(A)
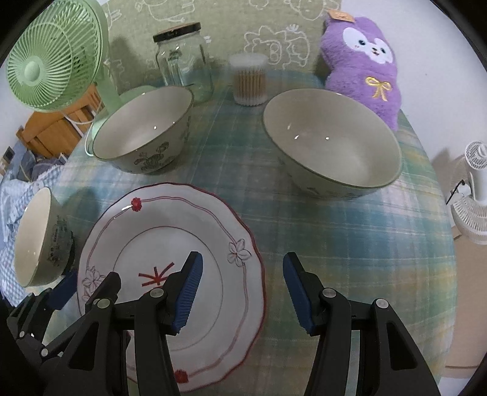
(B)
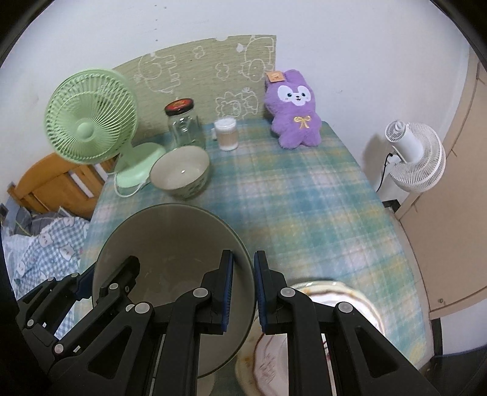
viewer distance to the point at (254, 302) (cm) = 9
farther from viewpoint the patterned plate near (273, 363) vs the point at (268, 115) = point at (268, 115)
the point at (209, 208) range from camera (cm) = 36
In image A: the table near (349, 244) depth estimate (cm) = 15
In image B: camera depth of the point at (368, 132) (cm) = 59
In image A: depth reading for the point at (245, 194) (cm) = 19
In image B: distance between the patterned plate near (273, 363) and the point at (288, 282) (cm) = 13
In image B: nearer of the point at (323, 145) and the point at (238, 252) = point at (238, 252)
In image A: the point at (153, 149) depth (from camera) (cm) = 15
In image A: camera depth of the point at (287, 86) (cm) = 28
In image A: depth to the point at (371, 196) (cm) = 17
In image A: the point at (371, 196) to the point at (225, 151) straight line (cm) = 18
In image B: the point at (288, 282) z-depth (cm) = 27
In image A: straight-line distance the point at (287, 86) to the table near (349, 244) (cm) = 28
